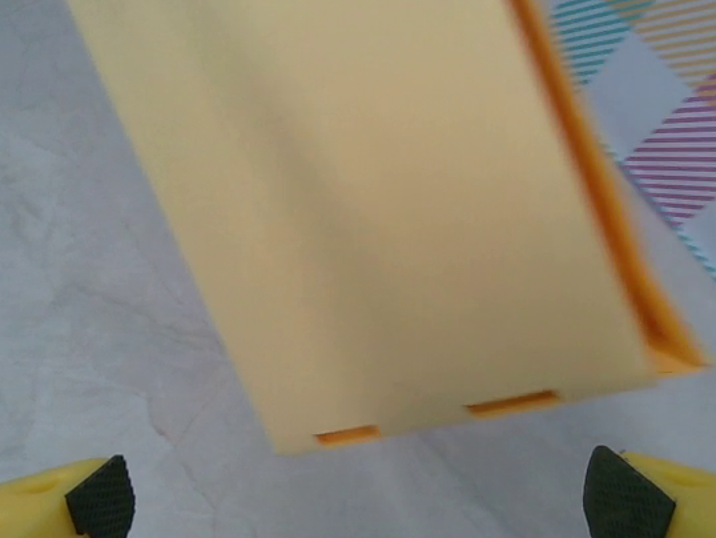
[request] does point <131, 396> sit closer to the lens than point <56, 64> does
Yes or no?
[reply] yes
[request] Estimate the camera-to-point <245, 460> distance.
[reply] 25.6 cm
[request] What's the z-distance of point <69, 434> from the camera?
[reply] 23.7 cm
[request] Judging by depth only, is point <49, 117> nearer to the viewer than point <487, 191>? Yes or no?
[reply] no
